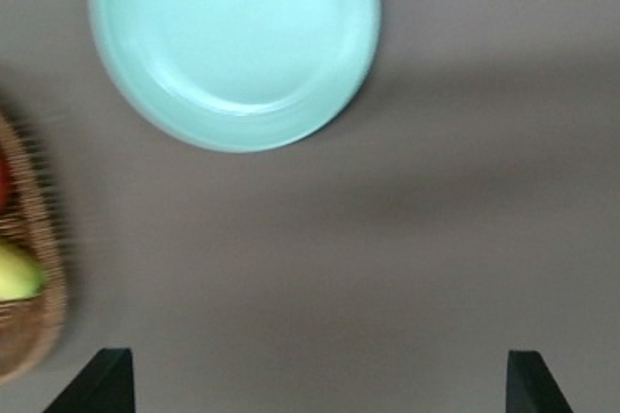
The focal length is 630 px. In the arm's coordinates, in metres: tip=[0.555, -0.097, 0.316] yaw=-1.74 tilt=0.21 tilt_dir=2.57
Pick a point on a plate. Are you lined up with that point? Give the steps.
Plate: pixel (235, 5)
Going straight down, the gripper lands at: (383, 89)
Gap right in the image ≈ -0.105 m
Gap up in the image ≈ 0.062 m
Image right, in the arm's axes = (cos(yaw), sin(yaw)) = (cos(-1.74), sin(-1.74)) = (-0.168, -0.986)
Image up, in the arm's axes = (-sin(yaw), cos(yaw)) = (0.986, -0.168)
Move = gap right · image right + gap up · image up = -0.105 · (-0.168, -0.986) + 0.062 · (0.986, -0.168) = (0.079, 0.093) m
New position = tip + move = (0.555, -0.097) + (0.079, 0.093) = (0.634, -0.004) m
Distance to move = √(0.079² + 0.093²) = 0.122 m
Lined up (within 0.02 m)? 0.122 ≥ 0.02, so no
